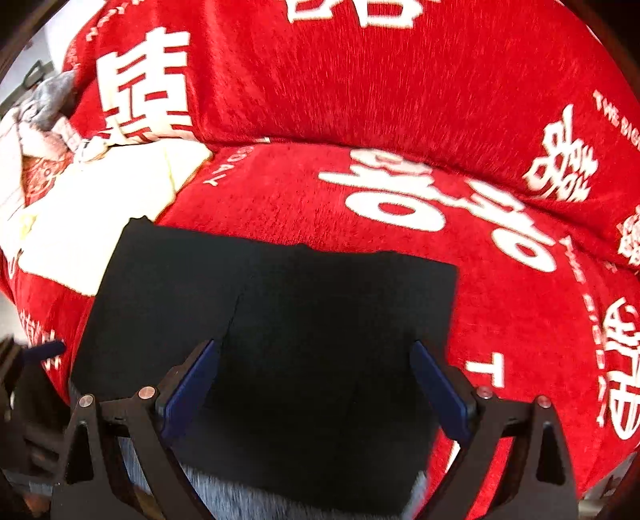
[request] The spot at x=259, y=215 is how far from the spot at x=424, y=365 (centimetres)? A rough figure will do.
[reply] 23 cm
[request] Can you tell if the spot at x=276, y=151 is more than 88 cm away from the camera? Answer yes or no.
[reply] no
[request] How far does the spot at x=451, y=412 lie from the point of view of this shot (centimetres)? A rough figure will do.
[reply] 7 cm
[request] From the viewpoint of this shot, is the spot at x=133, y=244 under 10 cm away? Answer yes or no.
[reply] no
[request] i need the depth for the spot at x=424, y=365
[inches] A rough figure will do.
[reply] 4 in
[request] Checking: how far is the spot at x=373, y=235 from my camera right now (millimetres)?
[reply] 246 mm
